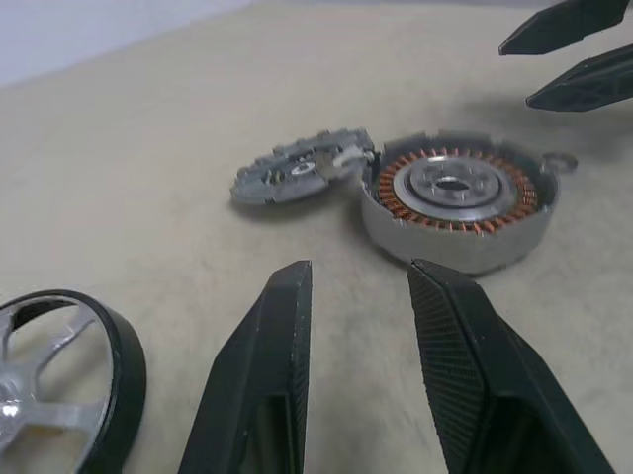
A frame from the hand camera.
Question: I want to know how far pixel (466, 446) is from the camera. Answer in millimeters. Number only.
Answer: 66

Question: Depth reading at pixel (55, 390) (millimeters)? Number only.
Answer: 139

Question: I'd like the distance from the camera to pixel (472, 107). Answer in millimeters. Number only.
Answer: 287

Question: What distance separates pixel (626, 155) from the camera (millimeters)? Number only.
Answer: 221

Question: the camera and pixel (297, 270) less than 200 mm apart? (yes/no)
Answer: yes

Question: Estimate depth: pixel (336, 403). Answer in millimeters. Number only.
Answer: 128

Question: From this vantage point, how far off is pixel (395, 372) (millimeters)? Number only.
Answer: 135

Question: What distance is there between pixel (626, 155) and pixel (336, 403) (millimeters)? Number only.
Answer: 221

